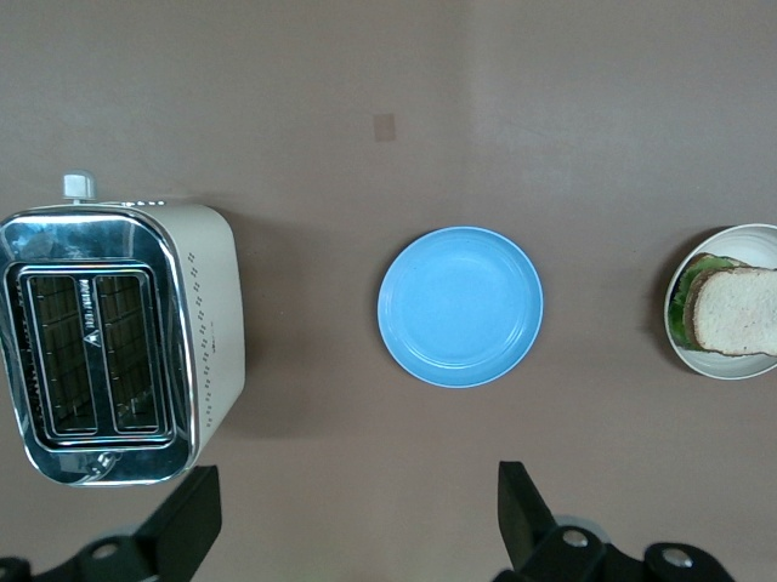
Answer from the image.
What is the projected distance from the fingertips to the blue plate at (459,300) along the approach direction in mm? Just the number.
413
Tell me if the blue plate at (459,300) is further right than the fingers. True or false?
True
